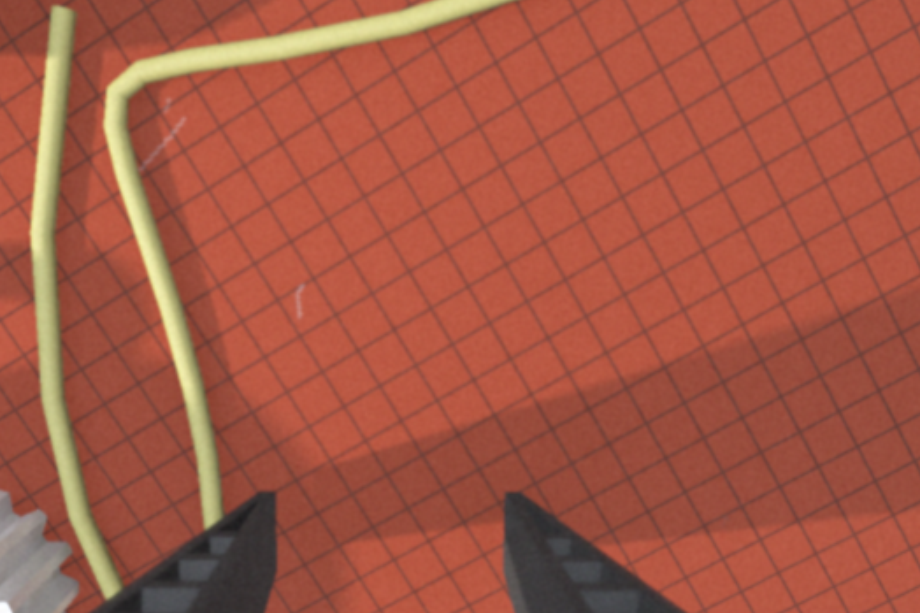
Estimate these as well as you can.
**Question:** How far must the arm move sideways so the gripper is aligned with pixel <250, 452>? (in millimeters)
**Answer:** 28 mm to the left, approximately.

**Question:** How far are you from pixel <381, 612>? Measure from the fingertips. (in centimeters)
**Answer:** It's 2.1 cm.

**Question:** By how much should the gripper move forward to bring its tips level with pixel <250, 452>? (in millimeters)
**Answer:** I'd say 5 mm.

